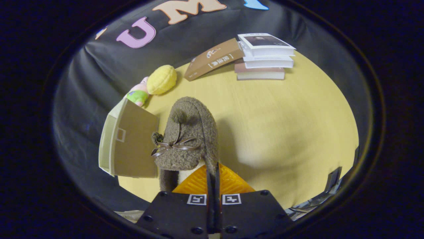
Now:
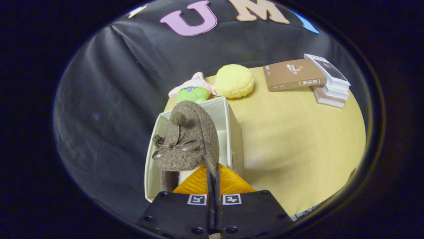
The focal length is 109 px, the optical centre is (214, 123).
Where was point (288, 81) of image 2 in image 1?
[199, 66]
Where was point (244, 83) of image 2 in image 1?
[160, 80]
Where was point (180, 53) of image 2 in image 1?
[134, 63]
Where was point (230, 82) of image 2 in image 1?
[152, 82]
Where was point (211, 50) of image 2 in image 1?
[156, 55]
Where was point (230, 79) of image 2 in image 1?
[152, 79]
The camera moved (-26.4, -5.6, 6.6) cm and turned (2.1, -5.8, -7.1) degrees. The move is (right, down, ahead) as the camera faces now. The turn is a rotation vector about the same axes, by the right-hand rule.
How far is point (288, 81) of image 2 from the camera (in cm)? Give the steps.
Match in image 1: (199, 66)
Lens distortion: too large to triangulate
Estimated depth ≈ 30.0 cm
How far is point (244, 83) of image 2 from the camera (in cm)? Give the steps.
Match in image 1: (160, 80)
Lens distortion: too large to triangulate
Estimated depth ≈ 34.2 cm
